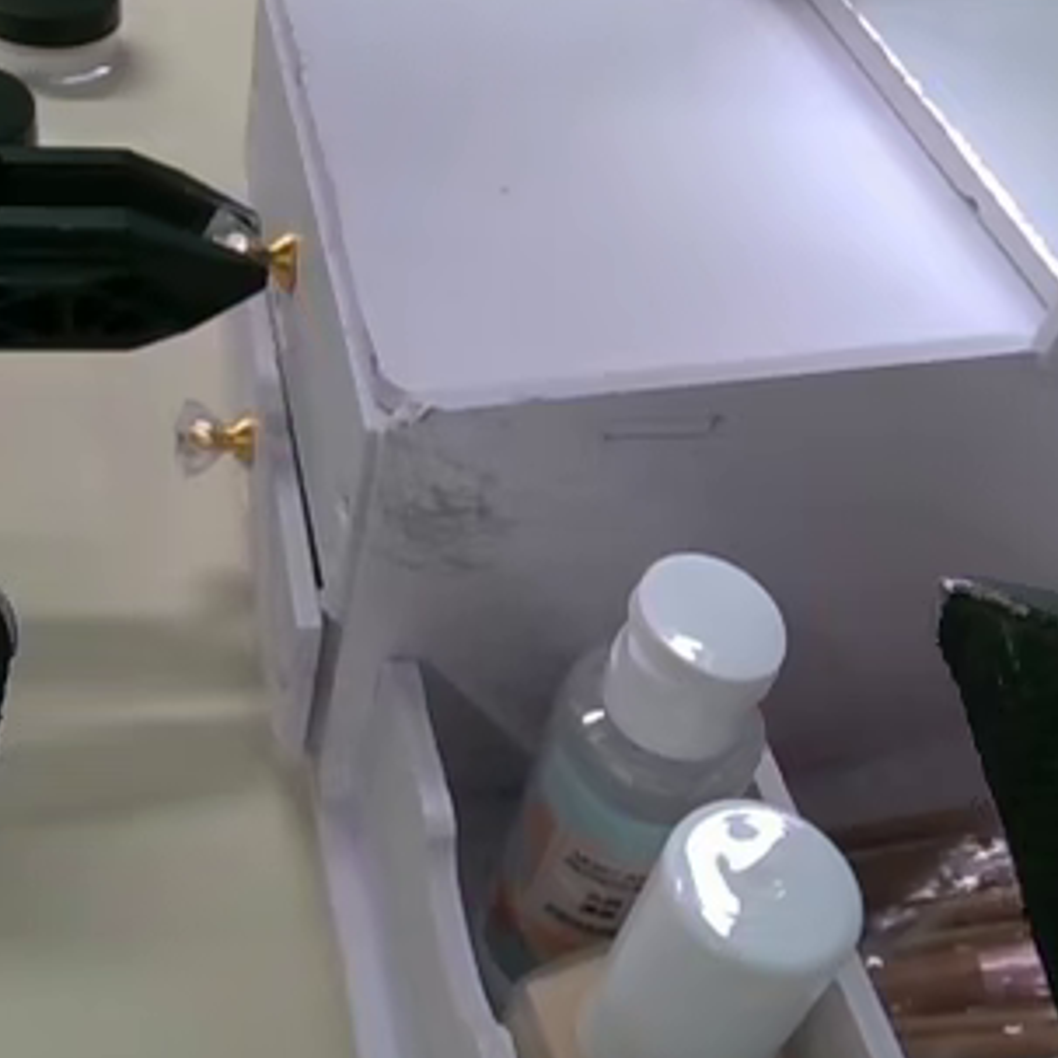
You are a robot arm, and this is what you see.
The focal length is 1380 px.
Looking at the front of a transparency of this image, is the gold knob on the left or right of the white cap located at x=693, y=665?
left
With fake shallow focus locked on the nearest part of the scene, which of the gold knob or the white cap located at x=693, y=665 would look crisper?
the white cap
Suppose a leash fixed at the camera lets a toy go as far as the white cap located at x=693, y=665 at most. Could the toy get to the gold knob?
no
Using screen coordinates where y increases downward, is the dy needed to move a cursor from the gold knob to the white cap located at x=693, y=665 positive or negative?
positive
Sharing only one half of the picture, right or left, which half would mostly show the gold knob?
left
